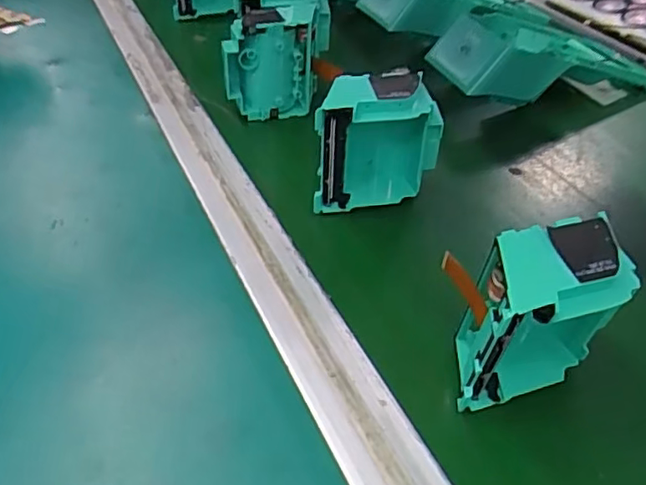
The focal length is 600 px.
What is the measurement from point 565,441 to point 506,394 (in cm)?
16.2

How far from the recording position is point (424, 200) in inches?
15.69

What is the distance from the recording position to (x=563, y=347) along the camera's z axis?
289mm

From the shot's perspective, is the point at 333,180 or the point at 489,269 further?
the point at 333,180

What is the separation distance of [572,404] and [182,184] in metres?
0.296

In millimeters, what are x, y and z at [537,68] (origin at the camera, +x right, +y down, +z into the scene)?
(166, -135, 473)

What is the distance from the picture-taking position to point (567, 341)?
0.945ft

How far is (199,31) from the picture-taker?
1.995 ft

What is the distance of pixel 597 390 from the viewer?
0.394 m

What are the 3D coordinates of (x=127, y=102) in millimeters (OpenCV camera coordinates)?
(-153, -109, 471)

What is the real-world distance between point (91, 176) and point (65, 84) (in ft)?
0.496

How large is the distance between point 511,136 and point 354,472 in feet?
1.037

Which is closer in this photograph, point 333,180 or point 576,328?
point 576,328

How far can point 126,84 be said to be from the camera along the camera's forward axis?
0.498 meters

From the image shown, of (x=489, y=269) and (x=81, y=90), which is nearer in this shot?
(x=489, y=269)

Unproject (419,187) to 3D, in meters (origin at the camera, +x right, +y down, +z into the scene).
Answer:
(0.061, -0.035, 0.387)

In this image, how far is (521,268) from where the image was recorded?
0.774 ft

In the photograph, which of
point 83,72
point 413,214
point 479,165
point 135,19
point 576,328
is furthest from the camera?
point 135,19

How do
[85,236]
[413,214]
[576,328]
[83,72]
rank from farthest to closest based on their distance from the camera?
[83,72]
[413,214]
[85,236]
[576,328]

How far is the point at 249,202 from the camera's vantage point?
383 mm

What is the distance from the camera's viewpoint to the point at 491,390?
27.5 centimetres

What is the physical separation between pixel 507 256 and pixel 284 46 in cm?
26.6

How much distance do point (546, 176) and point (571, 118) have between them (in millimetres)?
78
